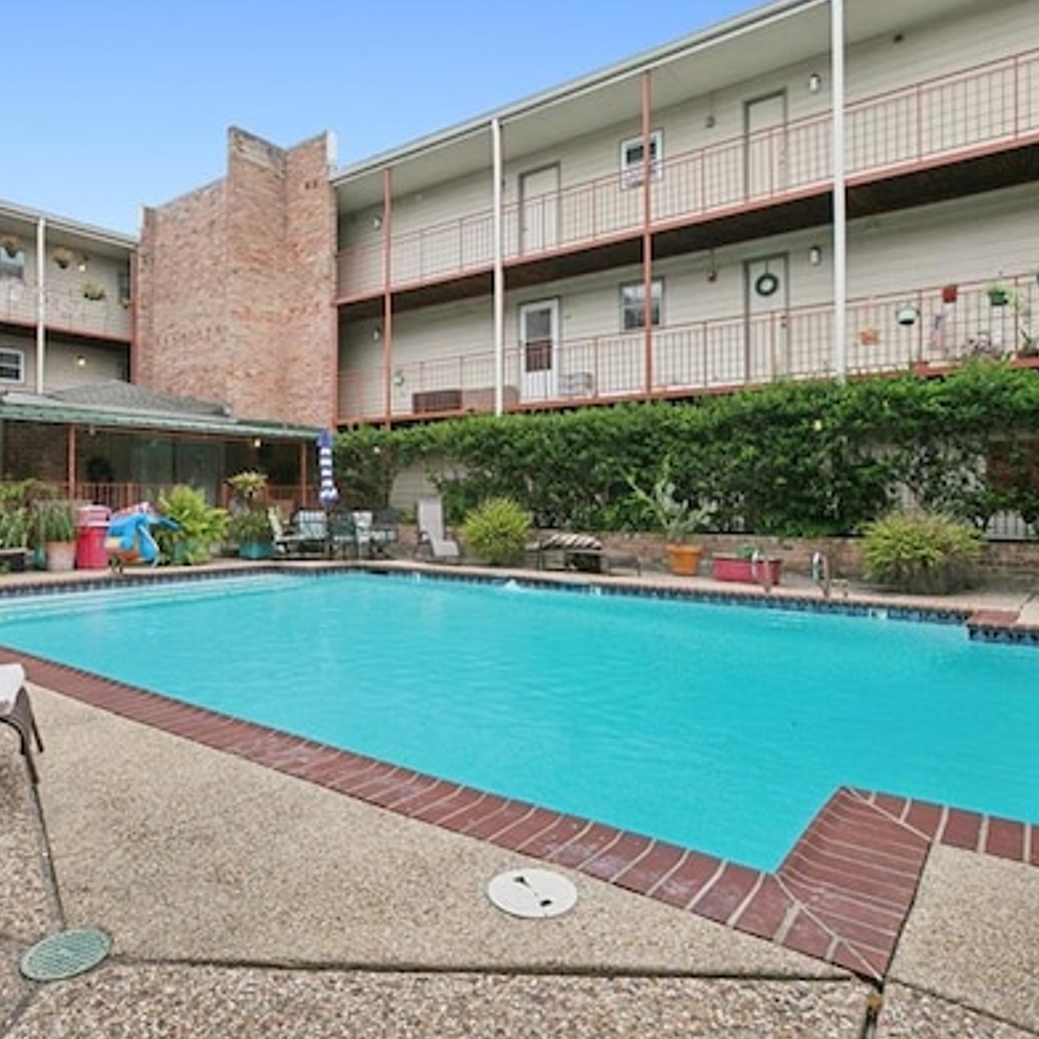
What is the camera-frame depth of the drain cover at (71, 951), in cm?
201.6
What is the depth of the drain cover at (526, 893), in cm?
231.4
